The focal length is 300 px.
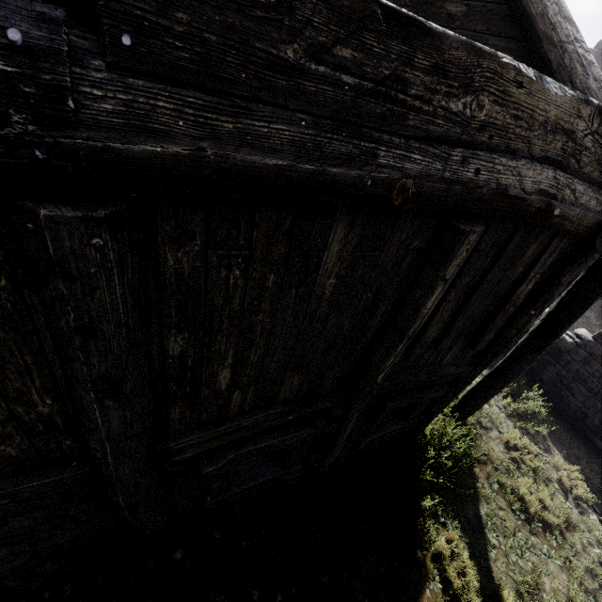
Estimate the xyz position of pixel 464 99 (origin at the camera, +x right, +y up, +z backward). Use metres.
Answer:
(0.83, 1.03, -1.53)

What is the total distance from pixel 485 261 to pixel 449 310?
0.57m

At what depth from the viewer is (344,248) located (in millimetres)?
1906

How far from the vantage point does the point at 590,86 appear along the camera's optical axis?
2.96 meters

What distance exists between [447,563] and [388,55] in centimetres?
703

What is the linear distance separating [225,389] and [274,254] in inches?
49.2

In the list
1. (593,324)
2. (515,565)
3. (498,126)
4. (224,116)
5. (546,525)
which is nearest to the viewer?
(224,116)

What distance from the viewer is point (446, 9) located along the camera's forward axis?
438 cm

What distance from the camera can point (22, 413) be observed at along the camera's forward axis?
5.61 feet

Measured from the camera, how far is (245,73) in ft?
3.65

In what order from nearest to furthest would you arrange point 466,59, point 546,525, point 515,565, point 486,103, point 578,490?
1. point 466,59
2. point 486,103
3. point 515,565
4. point 546,525
5. point 578,490

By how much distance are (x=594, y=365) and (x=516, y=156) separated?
10.7 m

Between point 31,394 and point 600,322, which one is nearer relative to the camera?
point 31,394

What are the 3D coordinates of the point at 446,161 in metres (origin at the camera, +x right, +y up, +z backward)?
(0.82, 0.79, -1.70)

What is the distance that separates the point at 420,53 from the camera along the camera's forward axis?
1293mm

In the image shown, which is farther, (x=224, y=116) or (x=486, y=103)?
(x=486, y=103)

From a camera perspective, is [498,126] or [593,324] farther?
[593,324]

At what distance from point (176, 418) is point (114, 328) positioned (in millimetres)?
1181

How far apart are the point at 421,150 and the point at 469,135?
1.16ft

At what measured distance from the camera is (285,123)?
1251 mm

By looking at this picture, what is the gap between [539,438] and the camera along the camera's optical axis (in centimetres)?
862

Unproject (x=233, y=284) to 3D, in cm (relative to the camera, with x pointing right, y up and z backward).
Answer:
(-39, 10, -175)

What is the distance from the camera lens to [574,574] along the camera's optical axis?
5938 mm
